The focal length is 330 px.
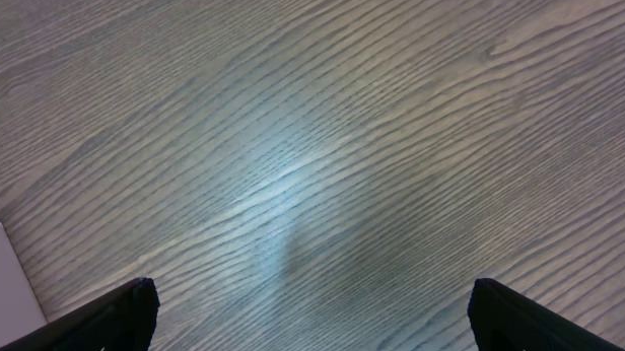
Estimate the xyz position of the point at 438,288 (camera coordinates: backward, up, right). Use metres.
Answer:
(-0.278, -0.096, 0.107)

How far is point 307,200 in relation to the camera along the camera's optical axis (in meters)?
0.288

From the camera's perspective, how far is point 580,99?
0.295 m

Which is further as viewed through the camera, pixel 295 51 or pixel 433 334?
pixel 295 51

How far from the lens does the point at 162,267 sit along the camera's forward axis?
0.284 metres

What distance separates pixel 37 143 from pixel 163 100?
4.88 inches

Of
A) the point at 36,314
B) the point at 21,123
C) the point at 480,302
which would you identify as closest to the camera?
the point at 480,302

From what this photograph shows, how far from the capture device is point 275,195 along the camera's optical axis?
0.289 metres

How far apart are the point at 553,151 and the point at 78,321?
0.347 meters

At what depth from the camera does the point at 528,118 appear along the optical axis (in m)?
0.294

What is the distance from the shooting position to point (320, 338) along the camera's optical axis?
0.275m

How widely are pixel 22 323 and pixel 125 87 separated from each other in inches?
8.41

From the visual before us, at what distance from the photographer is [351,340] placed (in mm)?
274

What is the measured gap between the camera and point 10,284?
26.7cm

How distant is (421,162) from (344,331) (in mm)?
159

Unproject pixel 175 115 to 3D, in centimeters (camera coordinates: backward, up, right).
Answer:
(-29.9, 5.5, -12.6)

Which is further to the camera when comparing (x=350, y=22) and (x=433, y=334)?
(x=350, y=22)

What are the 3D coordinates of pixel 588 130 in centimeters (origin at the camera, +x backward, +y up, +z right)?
(-29.2, 4.0, 24.4)

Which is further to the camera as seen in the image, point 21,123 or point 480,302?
point 21,123

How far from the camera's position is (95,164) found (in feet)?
0.967

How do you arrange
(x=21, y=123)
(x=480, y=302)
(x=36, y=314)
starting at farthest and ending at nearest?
1. (x=21, y=123)
2. (x=36, y=314)
3. (x=480, y=302)

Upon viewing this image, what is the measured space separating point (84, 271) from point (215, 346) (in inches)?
5.25

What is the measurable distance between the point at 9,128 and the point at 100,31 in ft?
0.403
